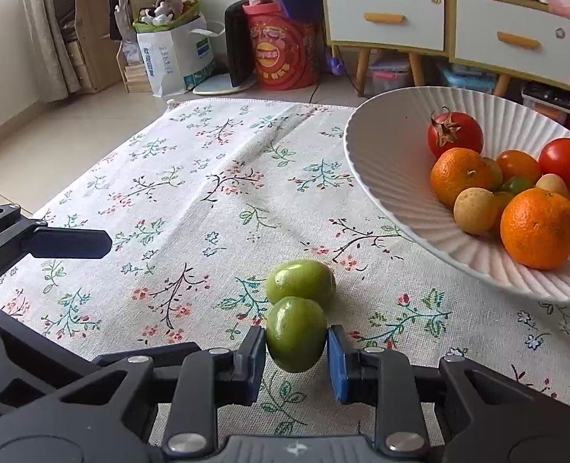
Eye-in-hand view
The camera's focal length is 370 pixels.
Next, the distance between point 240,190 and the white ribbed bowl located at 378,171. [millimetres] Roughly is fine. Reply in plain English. I'd say 111 mm.
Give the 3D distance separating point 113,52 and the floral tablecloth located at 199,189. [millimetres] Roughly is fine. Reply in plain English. The distance is about 2033 mm.
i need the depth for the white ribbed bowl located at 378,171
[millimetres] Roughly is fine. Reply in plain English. The depth is 197 mm.
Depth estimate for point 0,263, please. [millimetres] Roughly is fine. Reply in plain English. The camera is 139 mm from point 0,263.
